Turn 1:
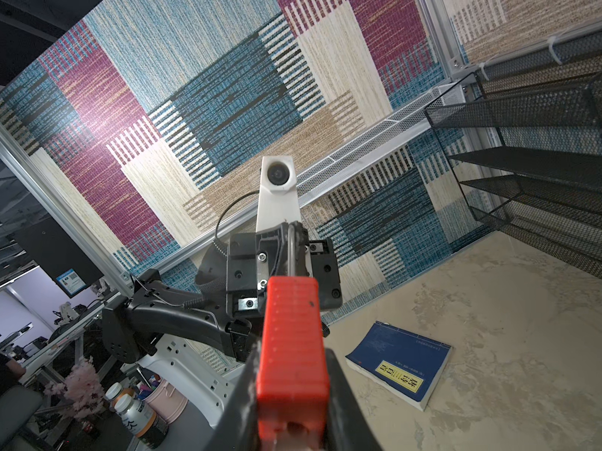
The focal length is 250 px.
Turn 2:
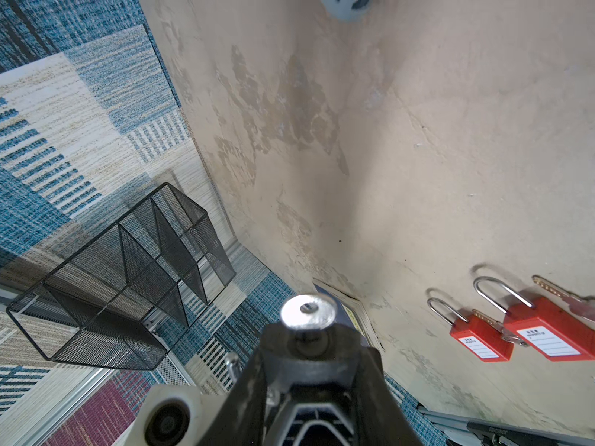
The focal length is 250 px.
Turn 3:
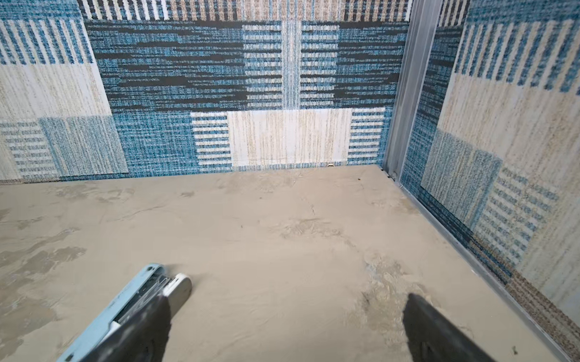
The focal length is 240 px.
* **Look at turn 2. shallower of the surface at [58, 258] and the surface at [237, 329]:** the surface at [58, 258]
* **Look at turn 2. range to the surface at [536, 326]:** 19 cm
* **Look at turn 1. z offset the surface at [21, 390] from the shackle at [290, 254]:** 178 cm
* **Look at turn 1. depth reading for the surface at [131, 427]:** 69 cm
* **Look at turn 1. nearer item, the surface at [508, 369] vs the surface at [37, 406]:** the surface at [508, 369]
